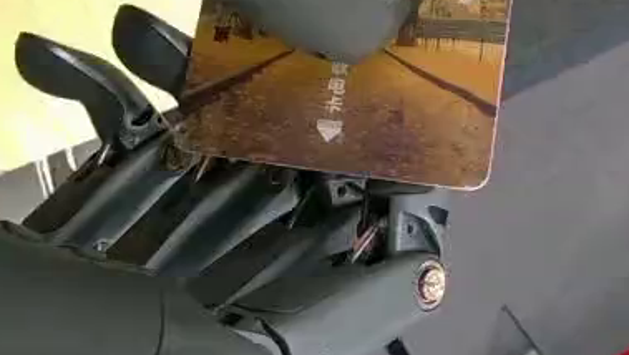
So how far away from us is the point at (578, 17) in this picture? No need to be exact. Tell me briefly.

Estimated at 1.8 m.

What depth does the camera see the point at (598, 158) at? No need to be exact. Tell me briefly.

Depth: 2.3 m.

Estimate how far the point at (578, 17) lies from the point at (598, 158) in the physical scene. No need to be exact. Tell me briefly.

approx 0.7 m

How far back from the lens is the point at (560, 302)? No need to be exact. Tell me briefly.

I'd say 3.1 m.

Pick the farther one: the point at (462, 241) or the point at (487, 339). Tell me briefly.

Farther: the point at (487, 339)

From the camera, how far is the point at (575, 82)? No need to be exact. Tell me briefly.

Depth: 2.0 m.

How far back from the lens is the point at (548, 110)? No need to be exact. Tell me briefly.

The depth is 2.0 m.

